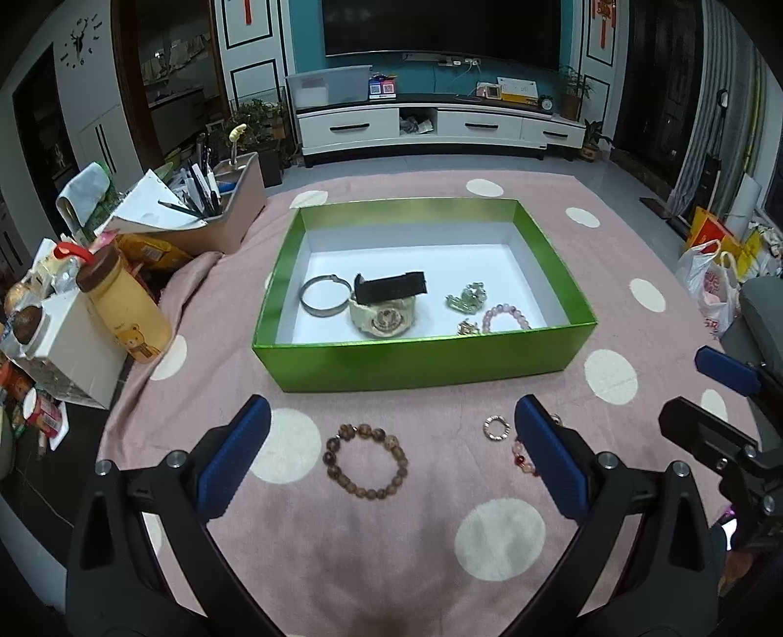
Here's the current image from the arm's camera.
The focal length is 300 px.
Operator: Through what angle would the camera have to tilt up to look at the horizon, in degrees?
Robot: 51
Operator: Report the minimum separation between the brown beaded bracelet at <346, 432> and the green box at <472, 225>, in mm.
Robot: 31
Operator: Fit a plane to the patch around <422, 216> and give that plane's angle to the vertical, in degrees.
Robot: 2
